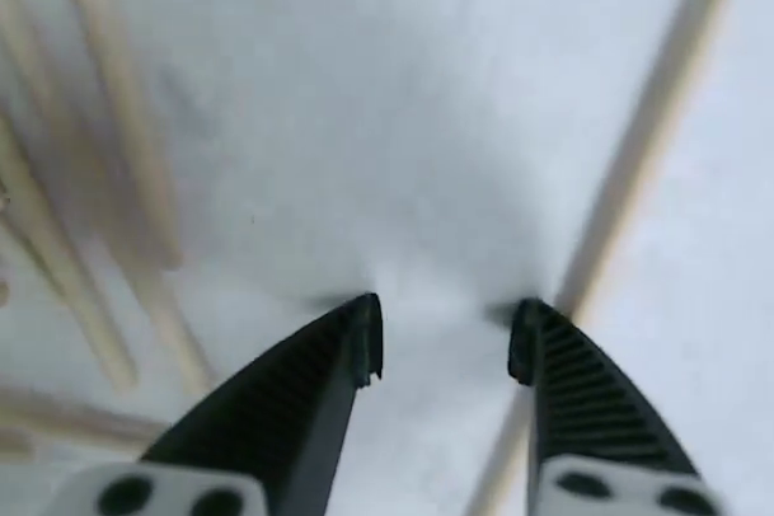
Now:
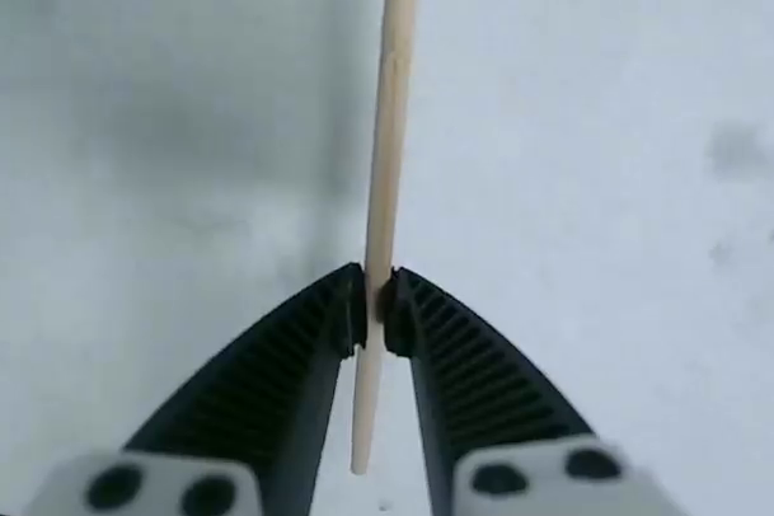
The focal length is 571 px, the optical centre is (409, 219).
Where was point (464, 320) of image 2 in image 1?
on the gripper
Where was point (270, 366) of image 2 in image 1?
on the gripper
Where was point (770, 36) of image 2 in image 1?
out of view
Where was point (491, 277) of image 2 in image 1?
out of view
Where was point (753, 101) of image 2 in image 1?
out of view
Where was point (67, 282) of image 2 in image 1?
out of view
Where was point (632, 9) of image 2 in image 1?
out of view
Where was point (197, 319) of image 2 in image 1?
out of view
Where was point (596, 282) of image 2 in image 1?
out of view
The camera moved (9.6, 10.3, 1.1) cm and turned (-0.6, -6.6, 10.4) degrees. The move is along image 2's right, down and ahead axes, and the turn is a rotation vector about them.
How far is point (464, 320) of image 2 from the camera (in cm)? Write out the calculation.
Match in image 1: it moves with the camera, so can't triangulate
Depth by eye ≈ 11.3 cm
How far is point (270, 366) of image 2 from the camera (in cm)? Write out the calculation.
Match in image 1: it moves with the camera, so can't triangulate
Depth by eye ≈ 9.9 cm
